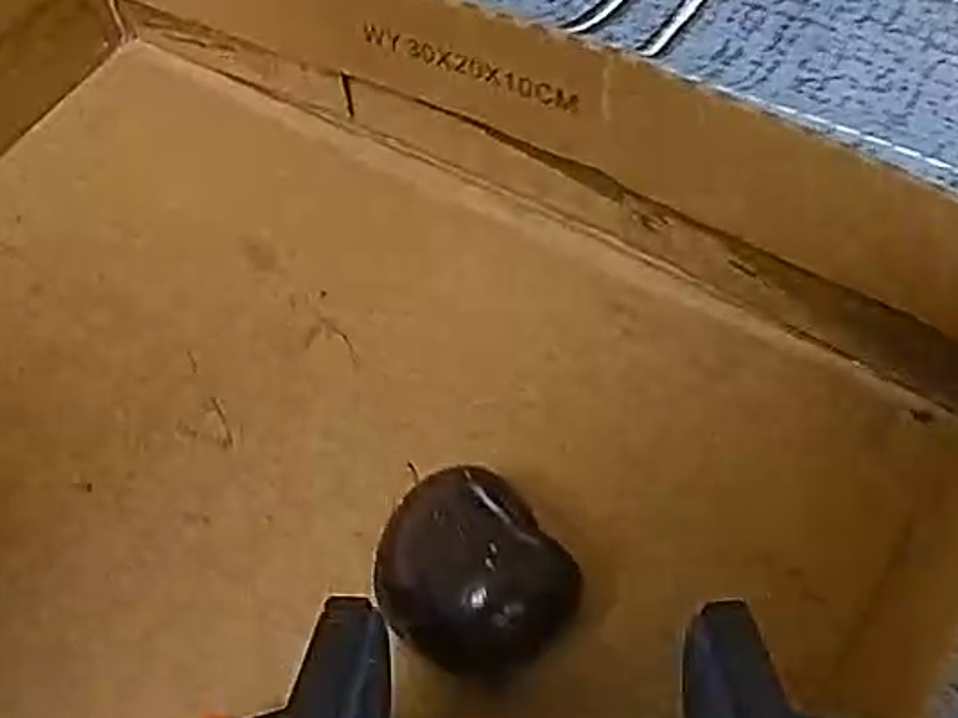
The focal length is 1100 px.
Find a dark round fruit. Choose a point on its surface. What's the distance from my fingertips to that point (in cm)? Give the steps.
Where the fingertips would meet: at (534, 646), depth ≈ 12.9 cm
Dark round fruit: at (478, 582), depth ≈ 13.5 cm
Ahead = object depth − fingertip depth = 13.5 − 12.9 = 0.6 cm
Right of the fingertips ≈ -0.7 cm
Down from the fingertips ≈ -0.7 cm
Straight-line distance = √(ahead² + right² + down²) = √(0.6² + (-0.7)² + (-0.7)²) = 1.2 cm
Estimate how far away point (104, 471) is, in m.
0.168
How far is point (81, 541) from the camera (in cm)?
16.1
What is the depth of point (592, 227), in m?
0.184
